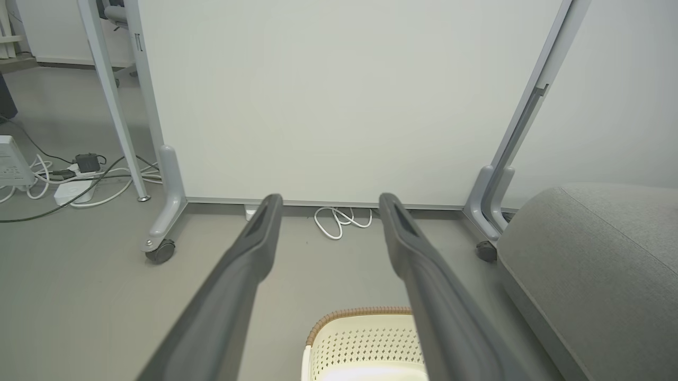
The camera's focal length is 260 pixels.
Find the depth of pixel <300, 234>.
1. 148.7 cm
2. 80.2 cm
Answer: 2
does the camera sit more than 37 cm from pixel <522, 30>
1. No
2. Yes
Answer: 2
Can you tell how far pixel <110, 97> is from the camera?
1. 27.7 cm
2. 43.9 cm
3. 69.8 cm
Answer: 3
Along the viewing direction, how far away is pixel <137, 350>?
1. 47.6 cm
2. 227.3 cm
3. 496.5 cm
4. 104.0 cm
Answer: 1
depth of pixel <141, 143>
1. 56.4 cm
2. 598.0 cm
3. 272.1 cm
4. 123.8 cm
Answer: 4
